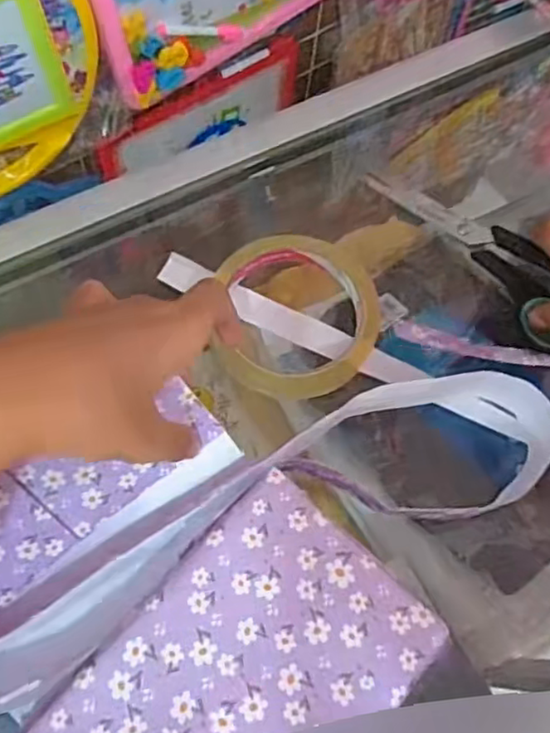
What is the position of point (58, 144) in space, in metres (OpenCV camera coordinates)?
(-0.220, -0.225, 0.641)

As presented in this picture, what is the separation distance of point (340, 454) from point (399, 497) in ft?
0.170

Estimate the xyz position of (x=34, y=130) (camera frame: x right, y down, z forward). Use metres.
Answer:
(-0.233, -0.228, 0.609)

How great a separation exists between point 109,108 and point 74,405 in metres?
0.560

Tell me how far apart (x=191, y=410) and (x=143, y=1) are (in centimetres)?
46.2

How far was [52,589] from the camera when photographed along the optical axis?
0.967 ft

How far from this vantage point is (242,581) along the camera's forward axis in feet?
0.902

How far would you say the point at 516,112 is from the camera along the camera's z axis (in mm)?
496

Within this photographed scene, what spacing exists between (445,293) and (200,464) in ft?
1.012

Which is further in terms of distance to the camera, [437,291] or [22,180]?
[22,180]

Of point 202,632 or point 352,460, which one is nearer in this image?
point 202,632

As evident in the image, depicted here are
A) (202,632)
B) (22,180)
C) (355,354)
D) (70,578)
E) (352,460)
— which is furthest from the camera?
(22,180)

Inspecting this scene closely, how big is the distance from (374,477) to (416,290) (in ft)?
0.528

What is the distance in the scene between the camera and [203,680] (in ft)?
0.850

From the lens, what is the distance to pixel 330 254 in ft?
1.220

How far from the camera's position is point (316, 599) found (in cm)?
27.4

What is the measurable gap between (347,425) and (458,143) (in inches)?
9.41

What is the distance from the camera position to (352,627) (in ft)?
0.886

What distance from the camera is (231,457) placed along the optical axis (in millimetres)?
313

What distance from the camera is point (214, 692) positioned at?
25.8cm

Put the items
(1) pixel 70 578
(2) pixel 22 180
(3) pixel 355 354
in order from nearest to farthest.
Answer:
(1) pixel 70 578 → (3) pixel 355 354 → (2) pixel 22 180

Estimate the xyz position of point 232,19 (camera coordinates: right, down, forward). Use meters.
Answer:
(-0.045, -0.365, 0.670)

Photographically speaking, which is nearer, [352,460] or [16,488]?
[16,488]
